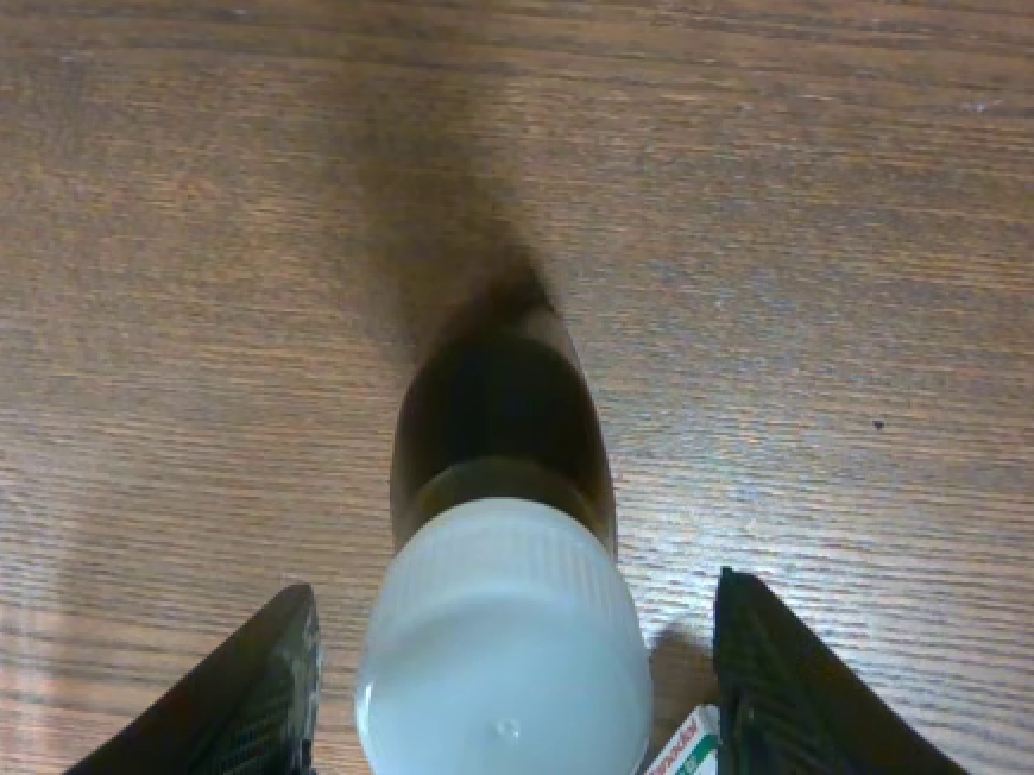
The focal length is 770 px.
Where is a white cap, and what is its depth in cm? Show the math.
Pixel: (505, 669)
Edges: (367, 637), (640, 637)
Size in pixels = 640 − 367 = 273 px
Real size ≈ 2.8 cm
Distance = focal length × real size ÷ size in pixels = 770 × 2.8 ÷ 273 = 7.9 cm
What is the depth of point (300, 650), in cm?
9.0
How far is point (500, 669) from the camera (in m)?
0.073
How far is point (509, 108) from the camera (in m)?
0.174
